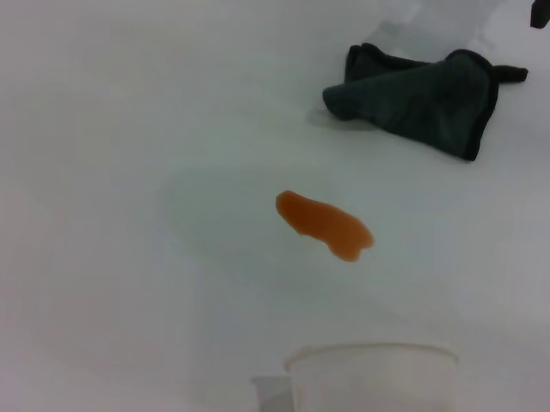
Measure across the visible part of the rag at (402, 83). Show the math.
Real size ≈ 11.1 cm
Opposite edges: (345, 65), (492, 113)
Size in the image = √((492 - 345)² + (113 - 65)²) = 155 px
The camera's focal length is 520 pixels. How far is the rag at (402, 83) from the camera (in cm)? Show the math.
Distance from the camera = focal length × real size / size in the image = 520 × 11.1 / 155 = 37.2 cm
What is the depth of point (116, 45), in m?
0.38
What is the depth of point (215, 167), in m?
0.33
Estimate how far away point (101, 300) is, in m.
0.26
